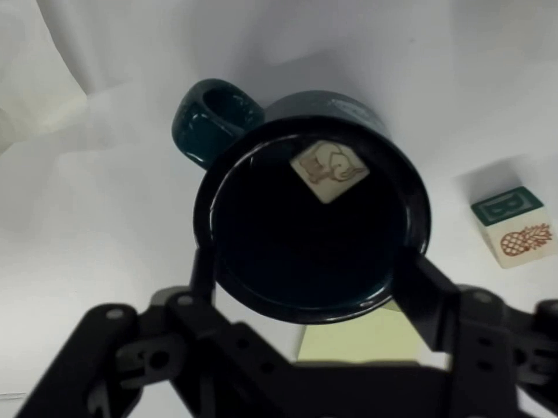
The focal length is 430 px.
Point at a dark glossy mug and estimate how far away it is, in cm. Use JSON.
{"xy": [307, 247], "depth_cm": 22.9}
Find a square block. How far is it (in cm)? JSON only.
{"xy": [511, 213], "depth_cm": 23.3}
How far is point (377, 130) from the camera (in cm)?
20.1
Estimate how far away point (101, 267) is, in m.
0.35
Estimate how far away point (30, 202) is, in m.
0.34
